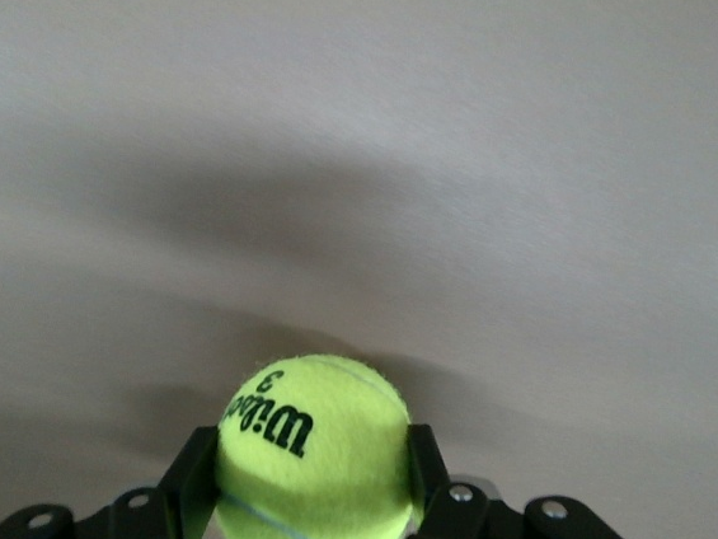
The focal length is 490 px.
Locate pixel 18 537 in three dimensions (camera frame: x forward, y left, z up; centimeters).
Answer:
(9.8, 7.0, -5.5)

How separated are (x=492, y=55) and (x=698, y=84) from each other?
7.4 centimetres

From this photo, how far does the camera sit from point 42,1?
6.47 inches

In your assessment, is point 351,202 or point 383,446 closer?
point 383,446

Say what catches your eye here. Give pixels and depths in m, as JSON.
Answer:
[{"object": "ball", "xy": [310, 455], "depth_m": 0.128}]

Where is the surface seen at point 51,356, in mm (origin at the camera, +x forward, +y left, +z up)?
(181, 116, -33)

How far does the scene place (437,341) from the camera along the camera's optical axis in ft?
0.610

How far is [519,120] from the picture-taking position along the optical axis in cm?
17.5

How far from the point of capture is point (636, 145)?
0.582 feet

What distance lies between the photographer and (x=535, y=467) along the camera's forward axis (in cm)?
19.5

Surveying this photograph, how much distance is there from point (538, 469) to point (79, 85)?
22.3 cm

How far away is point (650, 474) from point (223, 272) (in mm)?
185

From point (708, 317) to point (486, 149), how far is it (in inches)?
4.20

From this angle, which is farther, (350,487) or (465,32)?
(465,32)

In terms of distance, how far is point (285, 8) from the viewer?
16.7 cm

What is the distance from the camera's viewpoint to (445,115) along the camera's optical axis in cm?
17.4

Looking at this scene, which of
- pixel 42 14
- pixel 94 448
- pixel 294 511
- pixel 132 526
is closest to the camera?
pixel 132 526

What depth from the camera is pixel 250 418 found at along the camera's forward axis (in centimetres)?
13.5
